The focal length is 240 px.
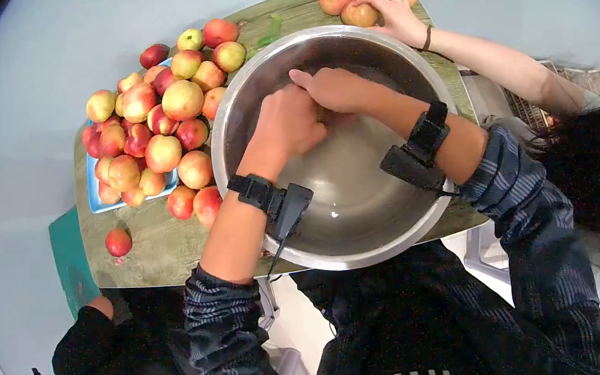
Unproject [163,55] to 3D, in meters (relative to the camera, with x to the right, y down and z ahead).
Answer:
(-0.340, -0.326, 0.456)

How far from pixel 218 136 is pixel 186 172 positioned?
4.57 inches

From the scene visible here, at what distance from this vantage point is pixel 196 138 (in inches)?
16.45

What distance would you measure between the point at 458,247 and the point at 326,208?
3.458 feet

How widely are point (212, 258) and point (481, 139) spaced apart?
330 mm

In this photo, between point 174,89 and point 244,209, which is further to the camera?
point 174,89

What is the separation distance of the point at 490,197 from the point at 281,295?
4.124ft

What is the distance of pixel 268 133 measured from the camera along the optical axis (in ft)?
0.99

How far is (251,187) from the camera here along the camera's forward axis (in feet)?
0.92

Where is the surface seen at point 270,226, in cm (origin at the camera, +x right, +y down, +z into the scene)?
(-3.7, 4.9, 29.8)

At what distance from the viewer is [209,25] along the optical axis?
392 mm

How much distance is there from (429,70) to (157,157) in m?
0.44

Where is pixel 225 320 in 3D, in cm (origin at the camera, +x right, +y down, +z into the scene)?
(-8.6, 14.6, 22.9)

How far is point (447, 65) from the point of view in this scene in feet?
1.15

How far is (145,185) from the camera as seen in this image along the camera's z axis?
40.6 centimetres

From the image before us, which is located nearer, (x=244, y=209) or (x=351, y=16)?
(x=244, y=209)

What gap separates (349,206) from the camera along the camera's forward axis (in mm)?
371

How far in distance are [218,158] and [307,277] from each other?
0.34 metres

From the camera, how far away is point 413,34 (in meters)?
0.32

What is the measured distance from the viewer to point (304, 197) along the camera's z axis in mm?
301
